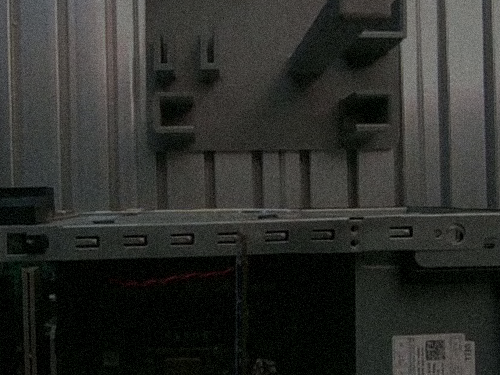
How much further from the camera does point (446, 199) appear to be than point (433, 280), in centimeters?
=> 17.3cm
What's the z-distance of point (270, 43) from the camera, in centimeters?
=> 39.3cm
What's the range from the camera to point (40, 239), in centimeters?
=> 21.0cm
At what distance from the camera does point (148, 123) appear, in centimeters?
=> 38.7cm
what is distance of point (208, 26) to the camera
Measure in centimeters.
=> 37.3cm
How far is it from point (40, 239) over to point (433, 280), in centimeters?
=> 19.0cm
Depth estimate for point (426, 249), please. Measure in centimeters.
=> 23.3cm
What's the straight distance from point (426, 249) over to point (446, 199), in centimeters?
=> 19.9cm
